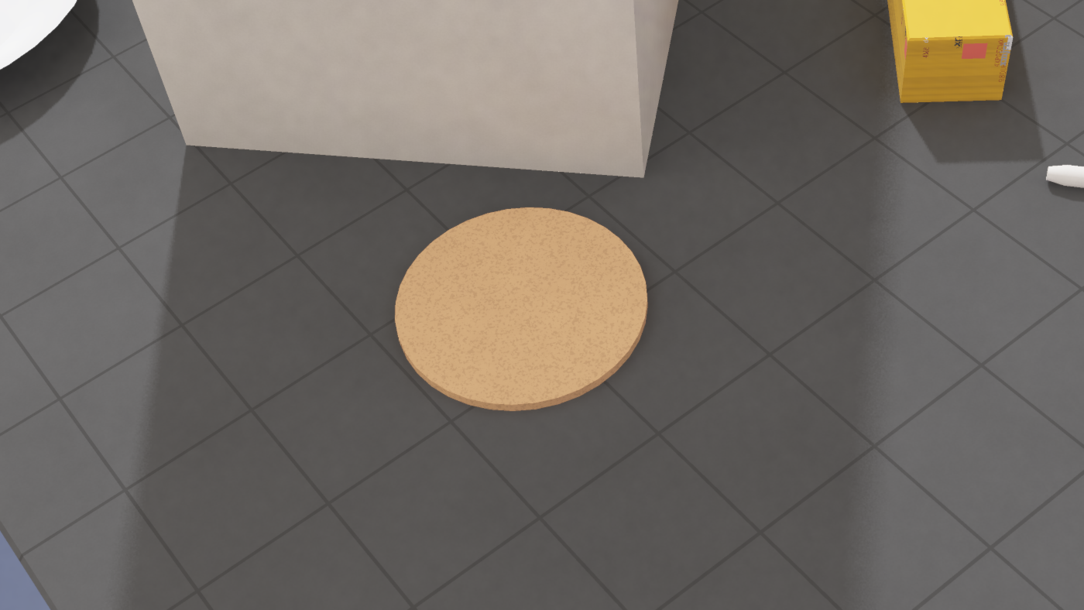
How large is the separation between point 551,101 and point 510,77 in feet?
0.063

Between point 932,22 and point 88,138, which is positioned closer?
point 932,22

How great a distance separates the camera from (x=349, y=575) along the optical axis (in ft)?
1.784

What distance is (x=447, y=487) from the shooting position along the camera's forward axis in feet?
1.847

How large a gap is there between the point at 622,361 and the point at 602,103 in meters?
0.105

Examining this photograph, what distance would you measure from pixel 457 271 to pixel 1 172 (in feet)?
0.709

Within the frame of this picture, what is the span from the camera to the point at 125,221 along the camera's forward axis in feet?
2.166

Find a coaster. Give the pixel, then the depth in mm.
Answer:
[521,309], 606 mm

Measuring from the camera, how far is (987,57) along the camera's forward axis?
64.0 centimetres

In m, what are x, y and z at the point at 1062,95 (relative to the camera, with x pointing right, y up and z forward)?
(0.216, 0.087, 0.657)

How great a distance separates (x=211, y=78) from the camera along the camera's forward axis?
65.0cm

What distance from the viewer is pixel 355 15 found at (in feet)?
1.994

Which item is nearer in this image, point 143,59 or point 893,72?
point 893,72

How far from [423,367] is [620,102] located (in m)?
0.129

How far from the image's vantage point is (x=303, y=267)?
635mm

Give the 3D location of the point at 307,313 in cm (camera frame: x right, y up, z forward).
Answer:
(-9.2, -0.3, 62.0)

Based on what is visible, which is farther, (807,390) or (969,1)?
(969,1)

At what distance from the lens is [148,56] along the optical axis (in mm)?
725
